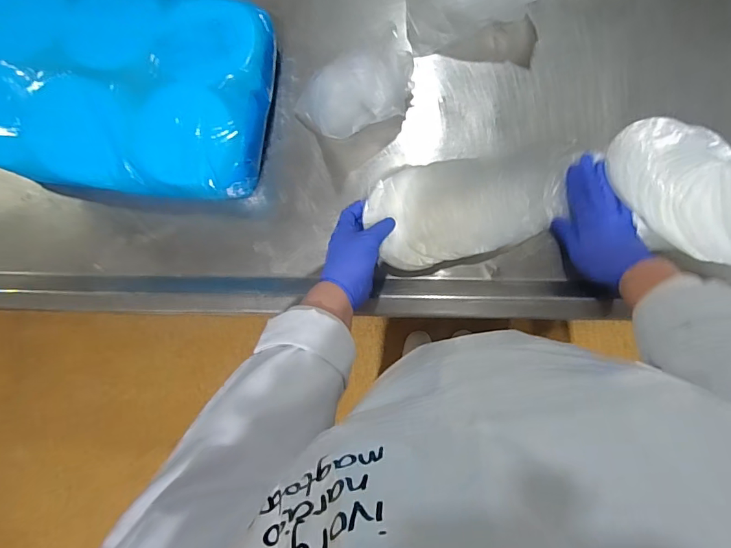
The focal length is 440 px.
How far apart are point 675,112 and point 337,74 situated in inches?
17.48

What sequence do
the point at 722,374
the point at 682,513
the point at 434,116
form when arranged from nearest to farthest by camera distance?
the point at 682,513, the point at 722,374, the point at 434,116

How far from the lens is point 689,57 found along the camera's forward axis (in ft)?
1.88

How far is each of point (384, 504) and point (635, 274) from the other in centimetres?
44.4

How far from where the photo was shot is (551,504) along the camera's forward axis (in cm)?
13.8

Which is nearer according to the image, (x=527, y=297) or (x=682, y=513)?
(x=682, y=513)

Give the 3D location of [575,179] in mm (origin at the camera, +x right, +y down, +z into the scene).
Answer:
(273, -121, 554)

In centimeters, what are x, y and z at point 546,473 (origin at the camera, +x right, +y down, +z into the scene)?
(6.5, 7.1, 15.1)

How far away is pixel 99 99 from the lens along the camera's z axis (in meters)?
0.58

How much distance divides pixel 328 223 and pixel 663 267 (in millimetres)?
407

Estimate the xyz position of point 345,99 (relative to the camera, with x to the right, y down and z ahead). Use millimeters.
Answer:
(-22, -209, 539)

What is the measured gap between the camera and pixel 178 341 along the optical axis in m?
1.48

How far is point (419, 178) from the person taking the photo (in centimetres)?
56.5

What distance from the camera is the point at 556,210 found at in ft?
1.82

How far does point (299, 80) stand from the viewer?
631 mm

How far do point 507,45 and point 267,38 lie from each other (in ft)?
1.04

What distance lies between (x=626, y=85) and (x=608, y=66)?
1.45 inches

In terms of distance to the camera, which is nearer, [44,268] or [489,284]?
[489,284]

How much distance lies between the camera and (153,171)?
0.58m

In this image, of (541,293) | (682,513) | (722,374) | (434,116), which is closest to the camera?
(682,513)

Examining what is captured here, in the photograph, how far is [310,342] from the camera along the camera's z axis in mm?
416

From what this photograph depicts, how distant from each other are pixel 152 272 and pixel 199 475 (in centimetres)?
39.6
